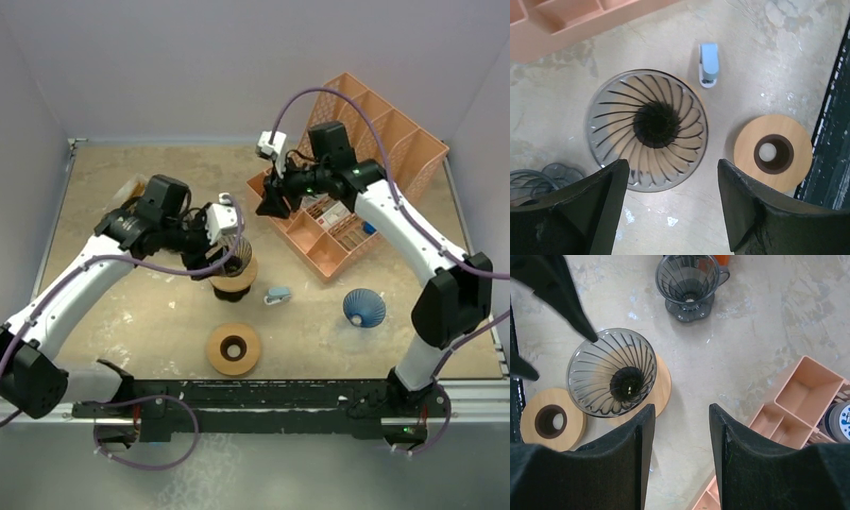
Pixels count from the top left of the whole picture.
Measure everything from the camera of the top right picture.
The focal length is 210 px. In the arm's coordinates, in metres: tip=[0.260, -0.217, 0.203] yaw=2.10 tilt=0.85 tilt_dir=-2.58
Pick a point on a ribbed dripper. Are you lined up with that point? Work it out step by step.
Ribbed dripper: pixel (647, 129)
Where the gripper would land, going straight down: (676, 154)
Error right in the image ≈ -0.037 m
Error up in the image ≈ 0.026 m
Image right, in the arm's axes = (cos(yaw), sin(yaw)) = (cos(2.10), sin(2.10)) = (-0.505, 0.863)
Image up, in the arm's axes = (-sin(yaw), cos(yaw)) = (-0.863, -0.505)
Move = error right × image right + error up × image up = -0.037 × (-0.505, 0.863) + 0.026 × (-0.863, -0.505) = (-0.004, -0.045) m
New position = tip + move = (0.260, -0.217) + (-0.004, -0.045) = (0.256, -0.262) m
Distance to move = √((-0.004)² + (-0.045)²) = 0.045 m
Lined up (within 0.02 m)? 0.045 ≥ 0.02, so no
